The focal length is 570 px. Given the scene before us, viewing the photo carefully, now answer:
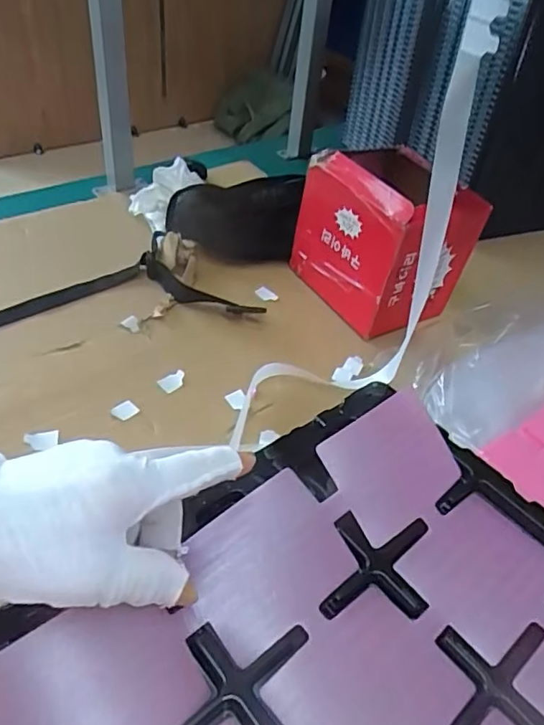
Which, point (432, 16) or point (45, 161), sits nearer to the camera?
point (432, 16)

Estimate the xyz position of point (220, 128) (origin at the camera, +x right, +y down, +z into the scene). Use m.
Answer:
(-0.204, -0.934, 2.267)

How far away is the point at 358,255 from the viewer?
0.570 meters

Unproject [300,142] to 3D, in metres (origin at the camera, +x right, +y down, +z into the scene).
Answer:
(0.045, -0.349, 0.900)

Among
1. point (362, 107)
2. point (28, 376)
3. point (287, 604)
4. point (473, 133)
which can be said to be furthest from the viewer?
point (362, 107)

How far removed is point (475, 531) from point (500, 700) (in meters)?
0.094

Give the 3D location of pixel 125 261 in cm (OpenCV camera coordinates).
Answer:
(-16.6, -11.5, 64.9)

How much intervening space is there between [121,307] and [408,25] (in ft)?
1.785

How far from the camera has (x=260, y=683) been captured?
0.900 ft

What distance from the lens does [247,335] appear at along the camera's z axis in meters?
0.588

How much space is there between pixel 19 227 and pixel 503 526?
603 mm

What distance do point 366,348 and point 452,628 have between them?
1.080 feet

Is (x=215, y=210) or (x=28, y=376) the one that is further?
(x=215, y=210)

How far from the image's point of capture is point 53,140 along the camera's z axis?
2081 mm

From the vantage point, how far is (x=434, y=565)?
1.079 feet

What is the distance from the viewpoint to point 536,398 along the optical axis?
1.744 ft

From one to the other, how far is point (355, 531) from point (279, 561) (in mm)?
51

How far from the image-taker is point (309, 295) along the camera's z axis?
632mm

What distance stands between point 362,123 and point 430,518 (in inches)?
28.18

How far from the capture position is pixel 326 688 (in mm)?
276

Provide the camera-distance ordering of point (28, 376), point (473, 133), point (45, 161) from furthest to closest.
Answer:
1. point (45, 161)
2. point (473, 133)
3. point (28, 376)

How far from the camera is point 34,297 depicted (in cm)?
58.5

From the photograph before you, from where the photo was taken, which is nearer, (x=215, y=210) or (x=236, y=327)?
(x=236, y=327)
